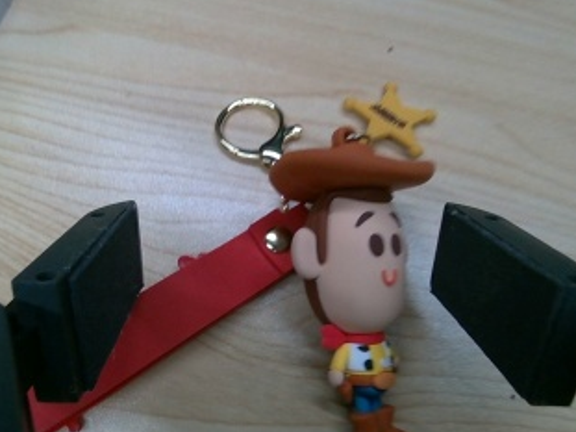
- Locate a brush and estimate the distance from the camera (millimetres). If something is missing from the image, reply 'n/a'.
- n/a
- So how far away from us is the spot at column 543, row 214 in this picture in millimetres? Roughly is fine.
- roughly 127 mm
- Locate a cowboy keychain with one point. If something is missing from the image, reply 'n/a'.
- column 354, row 269
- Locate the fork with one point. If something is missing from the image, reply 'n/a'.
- n/a
